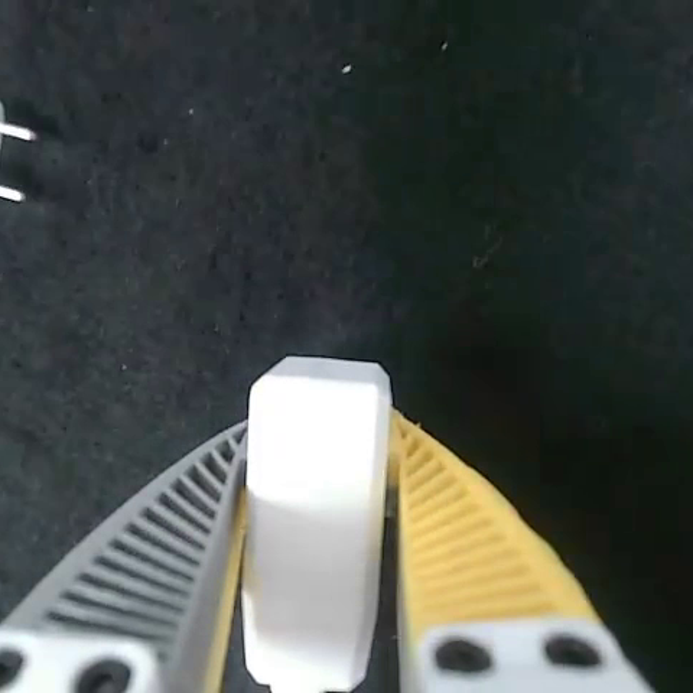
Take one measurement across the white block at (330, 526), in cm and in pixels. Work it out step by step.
Real span ~ 2.2 cm
Edge pixels: (248, 521), (383, 530)
Span in pixels = sqrt((383 - 248)**2 + (530 - 521)**2) = 135 px
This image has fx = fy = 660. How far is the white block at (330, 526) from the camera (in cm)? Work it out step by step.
Depth = focal length * real span / span in pixels = 660 * 2.2 / 135 = 10.8 cm
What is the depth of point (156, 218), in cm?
14.0
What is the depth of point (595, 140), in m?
0.123
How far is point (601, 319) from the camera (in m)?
0.124
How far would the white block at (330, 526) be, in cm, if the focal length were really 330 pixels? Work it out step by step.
Depth = focal length * real span / span in pixels = 330 * 2.2 / 135 = 5.4 cm
